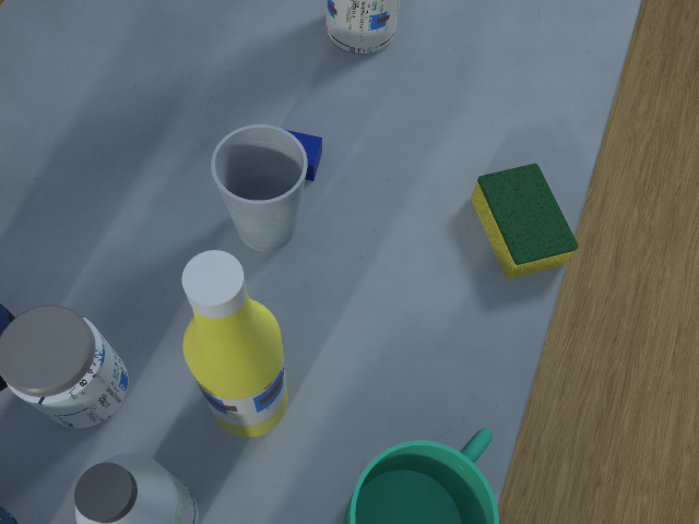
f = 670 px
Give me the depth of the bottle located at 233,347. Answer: Roughly 37.3 cm
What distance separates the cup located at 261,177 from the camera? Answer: Roughly 58.3 cm
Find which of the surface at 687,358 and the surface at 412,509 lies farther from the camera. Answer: The surface at 687,358
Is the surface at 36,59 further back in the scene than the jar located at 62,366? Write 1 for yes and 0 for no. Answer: 1
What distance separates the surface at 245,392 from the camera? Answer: Roughly 41.0 cm
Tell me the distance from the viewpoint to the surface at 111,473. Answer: Roughly 36.2 cm
